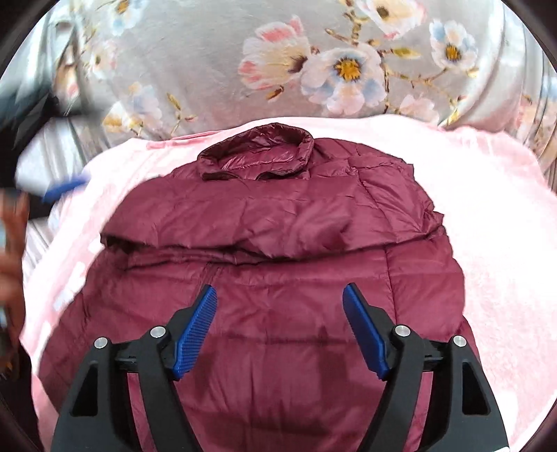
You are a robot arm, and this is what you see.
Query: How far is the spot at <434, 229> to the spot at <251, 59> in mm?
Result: 496 millimeters.
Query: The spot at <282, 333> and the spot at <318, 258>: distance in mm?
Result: 83 millimeters.
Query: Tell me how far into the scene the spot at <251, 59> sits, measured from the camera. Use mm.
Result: 373 millimeters.
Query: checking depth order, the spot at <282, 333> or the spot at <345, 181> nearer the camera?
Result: The spot at <282, 333>.
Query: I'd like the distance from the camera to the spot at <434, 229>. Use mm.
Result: 195 millimeters.
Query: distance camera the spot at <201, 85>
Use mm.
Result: 433 millimeters.
